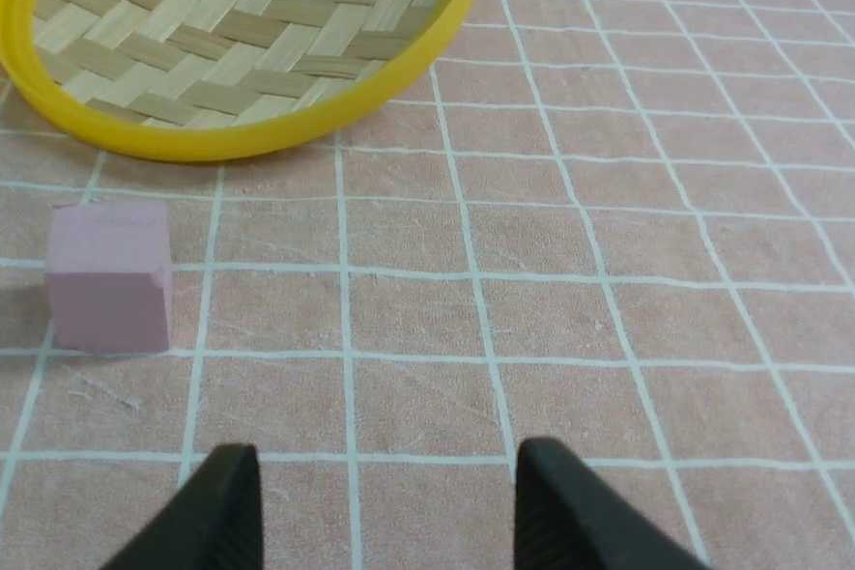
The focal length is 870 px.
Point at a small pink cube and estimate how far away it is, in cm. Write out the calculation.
Location: (110, 275)
Edge pixels: (108, 203), (108, 353)
Size in pixels = 353 - 203 = 150 px
Physical size ~ 4.8 cm
Distance from the camera = focal length * physical size / size in pixels = 870 * 4.8 / 150 = 27.8 cm
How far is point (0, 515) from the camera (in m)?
0.238
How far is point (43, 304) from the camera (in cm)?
29.7
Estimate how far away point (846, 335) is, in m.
0.309
